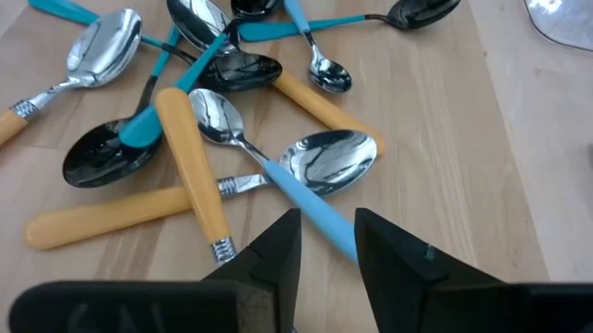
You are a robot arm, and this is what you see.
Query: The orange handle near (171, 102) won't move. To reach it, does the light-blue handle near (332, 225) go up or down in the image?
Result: up
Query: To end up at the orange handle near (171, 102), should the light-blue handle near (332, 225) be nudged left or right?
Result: left
